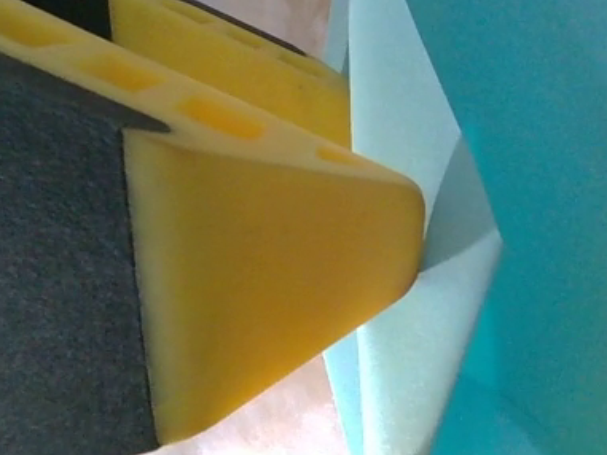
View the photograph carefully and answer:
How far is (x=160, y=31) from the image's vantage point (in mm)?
115

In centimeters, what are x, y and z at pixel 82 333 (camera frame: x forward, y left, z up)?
(6.5, 2.2, -1.1)

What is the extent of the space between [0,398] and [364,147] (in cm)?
6.8

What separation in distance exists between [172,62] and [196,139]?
5.8 centimetres

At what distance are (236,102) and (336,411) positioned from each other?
8.9 centimetres

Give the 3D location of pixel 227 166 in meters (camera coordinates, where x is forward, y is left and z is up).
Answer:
(0.062, 0.007, 0.006)

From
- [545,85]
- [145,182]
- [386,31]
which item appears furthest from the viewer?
[386,31]

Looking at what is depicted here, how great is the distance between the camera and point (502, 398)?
4.05 inches

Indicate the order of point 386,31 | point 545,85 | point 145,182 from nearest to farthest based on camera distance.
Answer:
1. point 145,182
2. point 545,85
3. point 386,31

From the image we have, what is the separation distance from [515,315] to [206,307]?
5.6 cm

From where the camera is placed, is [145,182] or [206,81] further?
[206,81]

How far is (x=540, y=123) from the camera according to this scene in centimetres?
9.2

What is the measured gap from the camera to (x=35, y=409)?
0.069 m

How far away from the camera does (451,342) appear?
9.0cm

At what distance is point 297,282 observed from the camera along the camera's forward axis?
7.1cm

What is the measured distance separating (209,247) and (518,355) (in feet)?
0.198

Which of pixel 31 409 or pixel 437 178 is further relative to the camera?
pixel 437 178

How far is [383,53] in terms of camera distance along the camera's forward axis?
0.113 meters

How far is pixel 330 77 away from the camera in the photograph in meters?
0.120

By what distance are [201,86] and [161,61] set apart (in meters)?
0.041

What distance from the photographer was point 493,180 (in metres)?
0.101

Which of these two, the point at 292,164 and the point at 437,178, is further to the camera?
the point at 437,178

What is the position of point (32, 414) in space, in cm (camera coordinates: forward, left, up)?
(7.0, 2.9, -2.0)
